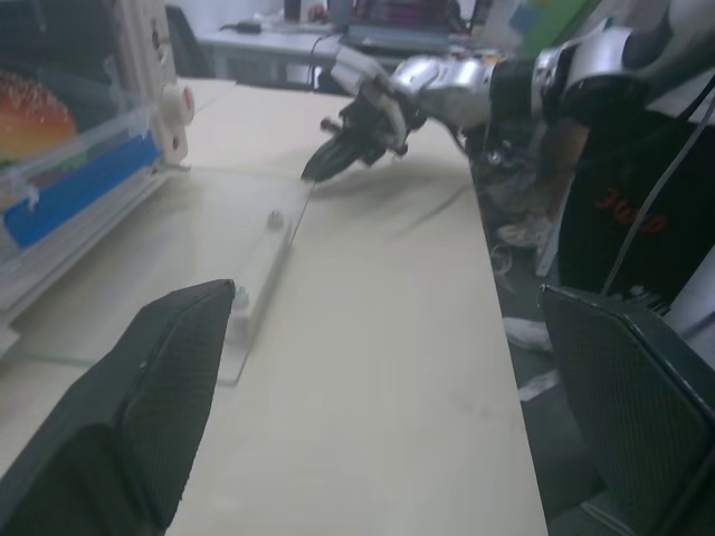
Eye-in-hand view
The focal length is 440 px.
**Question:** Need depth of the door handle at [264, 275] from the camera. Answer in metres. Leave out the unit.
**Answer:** 0.313

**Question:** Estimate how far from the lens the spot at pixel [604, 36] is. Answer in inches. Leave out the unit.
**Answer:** 14.4

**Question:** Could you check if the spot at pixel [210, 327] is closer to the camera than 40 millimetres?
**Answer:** No.

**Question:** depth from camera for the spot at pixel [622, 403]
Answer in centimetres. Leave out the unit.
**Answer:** 7.1

